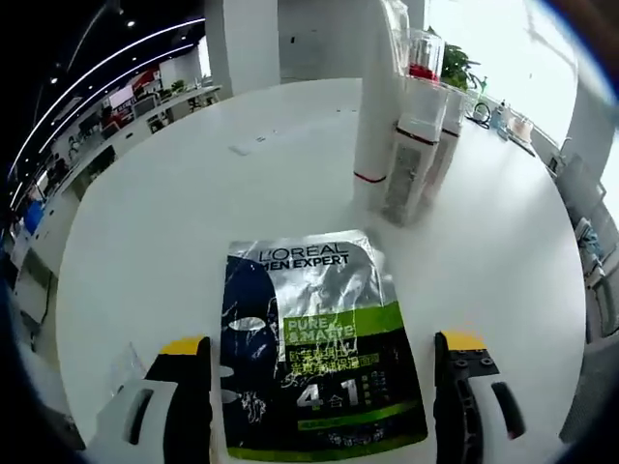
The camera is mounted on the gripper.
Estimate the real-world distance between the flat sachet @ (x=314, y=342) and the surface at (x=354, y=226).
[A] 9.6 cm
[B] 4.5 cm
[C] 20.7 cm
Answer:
[A]
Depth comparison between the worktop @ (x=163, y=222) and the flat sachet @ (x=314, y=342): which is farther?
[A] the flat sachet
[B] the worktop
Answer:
[B]
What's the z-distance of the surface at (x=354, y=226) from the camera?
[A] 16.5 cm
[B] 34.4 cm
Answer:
[A]
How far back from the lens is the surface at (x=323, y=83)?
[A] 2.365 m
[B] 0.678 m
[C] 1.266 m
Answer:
[B]
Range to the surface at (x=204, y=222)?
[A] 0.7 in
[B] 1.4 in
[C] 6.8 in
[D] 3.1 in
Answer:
[C]
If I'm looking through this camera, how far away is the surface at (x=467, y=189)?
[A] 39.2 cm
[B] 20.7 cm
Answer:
[B]
